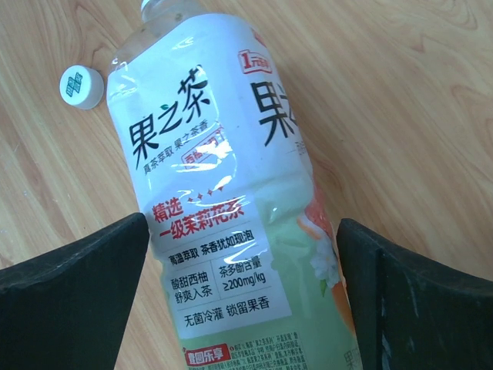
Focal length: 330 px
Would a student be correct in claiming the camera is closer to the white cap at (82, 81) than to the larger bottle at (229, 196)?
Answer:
No
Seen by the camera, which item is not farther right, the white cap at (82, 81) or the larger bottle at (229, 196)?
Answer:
The white cap
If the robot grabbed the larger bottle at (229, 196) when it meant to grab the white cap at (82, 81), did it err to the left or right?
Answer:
Right
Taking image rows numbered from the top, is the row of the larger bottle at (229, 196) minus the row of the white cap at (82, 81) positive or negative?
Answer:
Positive
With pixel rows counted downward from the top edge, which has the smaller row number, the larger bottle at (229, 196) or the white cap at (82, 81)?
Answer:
The white cap
